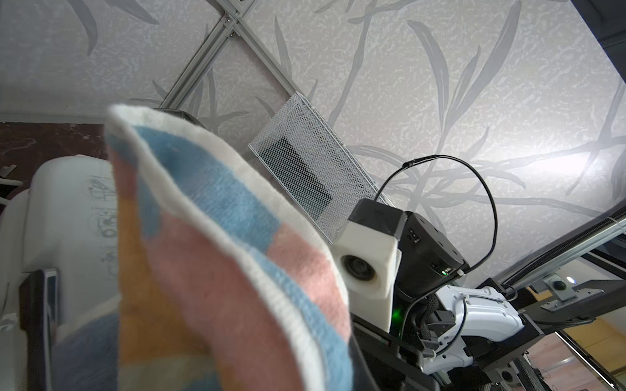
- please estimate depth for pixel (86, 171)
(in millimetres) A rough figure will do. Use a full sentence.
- Relative to the camera, pixel (86, 171) sits at a depth of 178 millimeters.
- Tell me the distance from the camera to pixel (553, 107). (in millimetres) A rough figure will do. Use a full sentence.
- From the look of it, pixel (553, 107) is 566 millimeters from the camera.
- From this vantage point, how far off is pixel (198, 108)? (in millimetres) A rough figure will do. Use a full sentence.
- Relative to the camera, pixel (198, 108) sits at a depth of 692 millimeters.
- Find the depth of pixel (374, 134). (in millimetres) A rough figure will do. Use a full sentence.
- Pixel (374, 134) lies at roughly 640 millimeters from the camera.
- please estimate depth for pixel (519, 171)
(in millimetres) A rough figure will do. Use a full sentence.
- Pixel (519, 171) appears at a camera distance of 611 millimeters.
